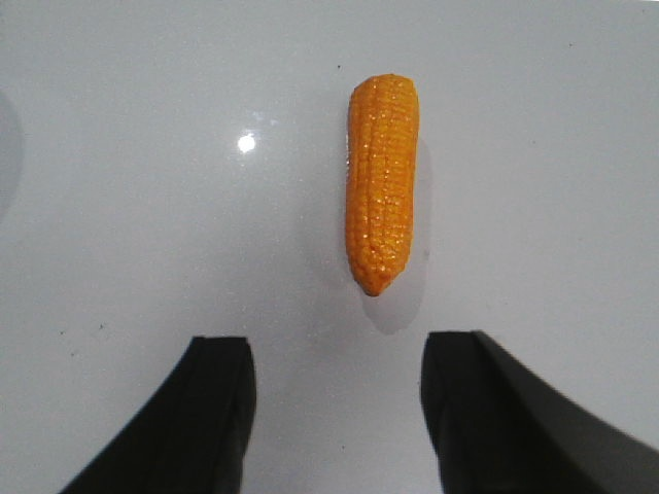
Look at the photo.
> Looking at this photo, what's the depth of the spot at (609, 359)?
28.4 cm.
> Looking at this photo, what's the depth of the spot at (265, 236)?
31.9 cm.
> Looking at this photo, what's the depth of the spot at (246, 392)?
10.3 cm.
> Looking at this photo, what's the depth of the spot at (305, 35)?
37.3 cm.
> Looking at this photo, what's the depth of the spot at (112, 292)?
31.0 cm.
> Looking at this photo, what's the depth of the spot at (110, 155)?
34.2 cm.
